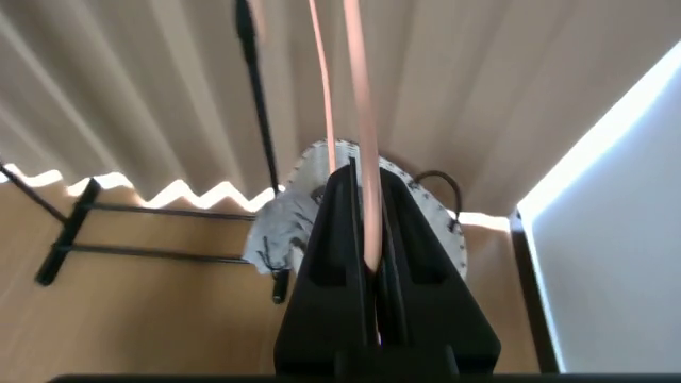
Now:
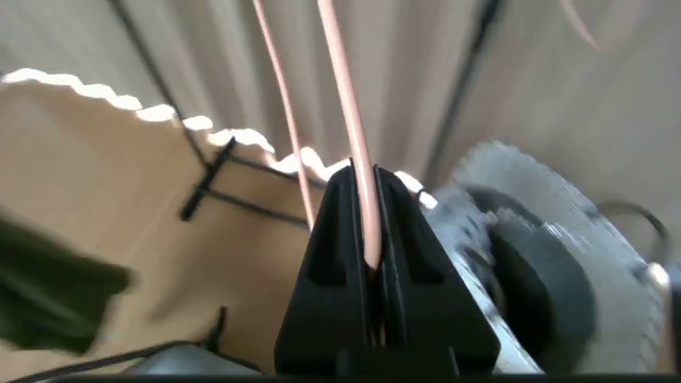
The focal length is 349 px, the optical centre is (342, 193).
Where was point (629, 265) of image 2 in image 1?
[444, 222]
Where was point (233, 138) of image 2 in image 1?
[94, 186]
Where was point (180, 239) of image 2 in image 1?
[44, 306]
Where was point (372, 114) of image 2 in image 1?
[219, 135]
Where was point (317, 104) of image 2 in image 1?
[163, 135]
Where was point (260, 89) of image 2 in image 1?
[95, 130]
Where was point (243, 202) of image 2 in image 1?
[114, 249]
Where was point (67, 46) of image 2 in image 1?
out of view
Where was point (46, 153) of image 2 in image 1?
out of view
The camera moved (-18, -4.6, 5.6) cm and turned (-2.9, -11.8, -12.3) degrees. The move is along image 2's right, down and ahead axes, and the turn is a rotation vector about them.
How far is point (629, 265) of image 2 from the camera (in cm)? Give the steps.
In image 1: (444, 222)
Lens distortion: small
Corrected for the turn = (444, 222) rotated by (2.9, 11.8, 12.3) degrees = (519, 237)
Parallax in x = 519 − 629 = -110 px
Pixels from centre = 519 − 342 = 177 px
Depth = (focal length × move right − pixels from centre × move ahead) / parallax = (349 × (-18) − 177 × 5.6) / (-110) = (-6282 − 991.2) / (-110) = -7273.2 / (-110) = 66.1 cm
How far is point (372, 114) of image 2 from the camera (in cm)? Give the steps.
In image 1: (219, 135)
Lens distortion: small
Corrected for the turn = (219, 135) rotated by (2.9, 11.8, 12.3) degrees = (310, 103)
Parallax in x = 310 − 372 = -62 px
Pixels from centre = 310 − 342 = -32 px
Depth = (focal length × move right − pixels from centre × move ahead) / parallax = (349 × (-18) − (-32) × 5.6) / (-62) = (-6282 − (-179.2)) / (-62) = -6102.8 / (-62) = 98.4 cm
